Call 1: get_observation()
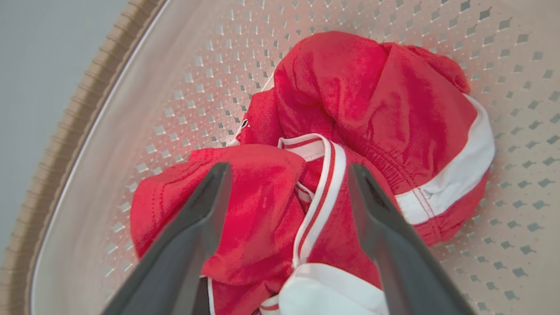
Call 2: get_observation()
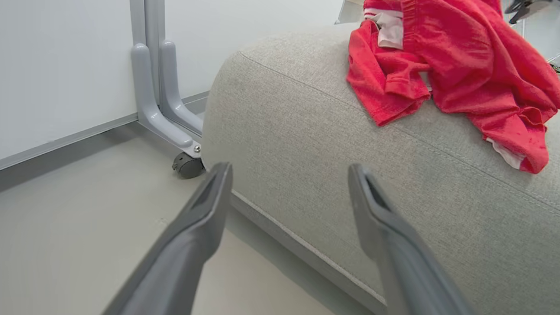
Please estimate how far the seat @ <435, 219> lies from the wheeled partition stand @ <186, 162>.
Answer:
48.7 centimetres
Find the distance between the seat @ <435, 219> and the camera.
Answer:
30.0 centimetres
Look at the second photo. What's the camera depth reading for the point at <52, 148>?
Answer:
54.7 centimetres
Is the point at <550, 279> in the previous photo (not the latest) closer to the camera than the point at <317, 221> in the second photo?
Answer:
yes
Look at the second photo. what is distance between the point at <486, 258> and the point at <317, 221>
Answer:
18.9 centimetres
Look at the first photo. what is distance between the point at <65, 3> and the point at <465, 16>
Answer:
41.9 centimetres
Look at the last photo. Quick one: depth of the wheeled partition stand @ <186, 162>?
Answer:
62.2 centimetres
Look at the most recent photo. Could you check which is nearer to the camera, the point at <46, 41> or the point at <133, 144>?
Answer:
the point at <46, 41>
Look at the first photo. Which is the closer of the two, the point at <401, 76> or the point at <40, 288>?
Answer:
the point at <40, 288>
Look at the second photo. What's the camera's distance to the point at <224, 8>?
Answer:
74.1 centimetres
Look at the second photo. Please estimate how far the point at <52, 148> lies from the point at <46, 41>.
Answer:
20.2 centimetres
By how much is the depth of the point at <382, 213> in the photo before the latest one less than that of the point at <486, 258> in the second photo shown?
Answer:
20.4 centimetres
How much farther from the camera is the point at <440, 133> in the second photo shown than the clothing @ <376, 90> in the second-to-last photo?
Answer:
11.2 centimetres
